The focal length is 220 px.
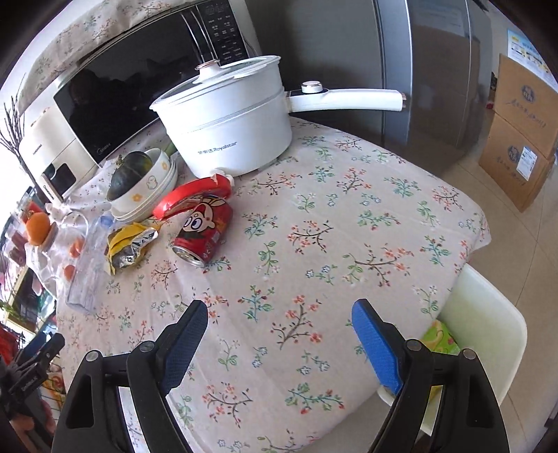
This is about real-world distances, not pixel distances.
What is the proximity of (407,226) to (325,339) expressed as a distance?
16.9 centimetres

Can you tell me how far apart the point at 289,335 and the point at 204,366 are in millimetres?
102

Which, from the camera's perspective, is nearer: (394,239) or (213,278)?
(394,239)

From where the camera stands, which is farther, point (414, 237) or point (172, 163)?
point (172, 163)

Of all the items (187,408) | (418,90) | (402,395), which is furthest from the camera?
(418,90)

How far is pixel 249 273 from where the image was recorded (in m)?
0.252

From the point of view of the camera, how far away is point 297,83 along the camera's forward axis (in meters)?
0.556

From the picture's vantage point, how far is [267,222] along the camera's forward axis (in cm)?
28.9

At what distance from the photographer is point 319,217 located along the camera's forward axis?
27.4 centimetres

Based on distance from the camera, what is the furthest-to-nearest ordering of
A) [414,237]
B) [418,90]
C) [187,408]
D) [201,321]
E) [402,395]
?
[418,90]
[414,237]
[187,408]
[201,321]
[402,395]

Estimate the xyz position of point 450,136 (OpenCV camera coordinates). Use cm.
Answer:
(53.8, -34.6, 45.4)

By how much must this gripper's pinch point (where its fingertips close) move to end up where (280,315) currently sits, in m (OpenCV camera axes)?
(-0.001, 0.037, 0.086)

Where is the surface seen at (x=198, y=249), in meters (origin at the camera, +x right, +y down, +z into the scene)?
(-0.097, 0.005, 0.242)

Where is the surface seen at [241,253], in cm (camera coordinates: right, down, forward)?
(-4.9, 1.0, 27.1)

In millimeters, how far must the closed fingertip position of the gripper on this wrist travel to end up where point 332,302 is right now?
99

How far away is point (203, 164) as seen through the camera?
0.322 meters

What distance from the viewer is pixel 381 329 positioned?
0.273ft

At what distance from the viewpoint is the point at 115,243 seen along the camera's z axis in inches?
10.80

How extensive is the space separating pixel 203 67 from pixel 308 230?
1.045 feet

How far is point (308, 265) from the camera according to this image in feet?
0.788

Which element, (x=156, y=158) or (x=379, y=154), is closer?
(x=379, y=154)

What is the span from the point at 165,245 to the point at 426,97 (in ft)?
1.933

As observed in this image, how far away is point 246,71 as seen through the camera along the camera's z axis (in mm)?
206

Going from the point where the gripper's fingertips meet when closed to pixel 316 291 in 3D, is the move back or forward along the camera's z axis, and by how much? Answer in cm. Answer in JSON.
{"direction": "forward", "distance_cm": 9.1}

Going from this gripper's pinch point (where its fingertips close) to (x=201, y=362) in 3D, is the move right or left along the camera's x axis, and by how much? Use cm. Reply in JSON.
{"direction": "left", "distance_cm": 8.9}

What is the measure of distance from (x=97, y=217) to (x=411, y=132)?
830mm

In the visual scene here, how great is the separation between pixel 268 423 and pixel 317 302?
137 mm
